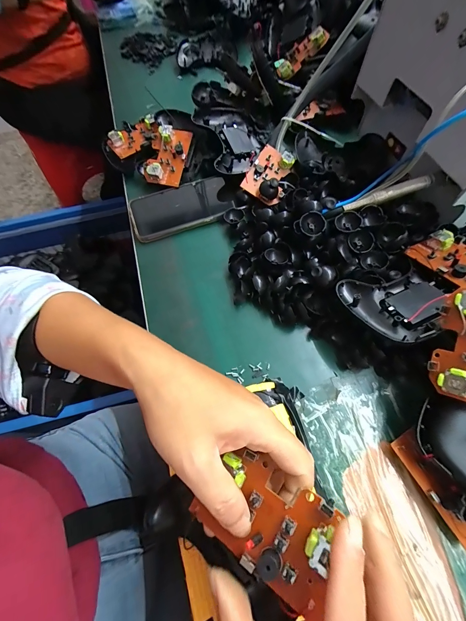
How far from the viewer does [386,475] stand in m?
0.260

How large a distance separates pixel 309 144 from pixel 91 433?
0.548 meters

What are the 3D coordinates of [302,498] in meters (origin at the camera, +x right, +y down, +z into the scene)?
(0.040, 0.110, 0.164)

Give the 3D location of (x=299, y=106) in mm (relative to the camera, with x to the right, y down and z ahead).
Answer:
(102, -314, 423)

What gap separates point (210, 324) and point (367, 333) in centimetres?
17.4

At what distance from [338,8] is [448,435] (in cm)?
66.3

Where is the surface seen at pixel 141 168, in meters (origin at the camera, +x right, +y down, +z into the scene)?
(-0.140, -0.215, 0.411)

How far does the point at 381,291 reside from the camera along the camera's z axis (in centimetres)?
28.5

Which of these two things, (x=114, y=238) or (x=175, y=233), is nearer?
(x=175, y=233)

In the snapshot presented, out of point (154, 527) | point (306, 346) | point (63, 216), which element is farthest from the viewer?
point (63, 216)

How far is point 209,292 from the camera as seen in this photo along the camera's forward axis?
0.345 meters

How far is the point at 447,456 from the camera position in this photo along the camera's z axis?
22.6 cm

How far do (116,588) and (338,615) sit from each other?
280 millimetres

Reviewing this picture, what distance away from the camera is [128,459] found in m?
0.402

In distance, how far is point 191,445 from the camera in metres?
0.146

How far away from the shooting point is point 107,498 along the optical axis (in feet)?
1.063

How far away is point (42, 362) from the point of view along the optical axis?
222mm

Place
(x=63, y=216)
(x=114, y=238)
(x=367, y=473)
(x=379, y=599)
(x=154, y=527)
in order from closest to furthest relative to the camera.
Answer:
(x=379, y=599)
(x=154, y=527)
(x=367, y=473)
(x=63, y=216)
(x=114, y=238)

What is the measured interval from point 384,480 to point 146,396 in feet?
0.785

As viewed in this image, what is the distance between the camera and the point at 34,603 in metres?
0.156

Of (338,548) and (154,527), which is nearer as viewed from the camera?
(338,548)

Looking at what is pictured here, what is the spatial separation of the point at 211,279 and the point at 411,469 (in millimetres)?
278

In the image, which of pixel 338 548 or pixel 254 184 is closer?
pixel 338 548
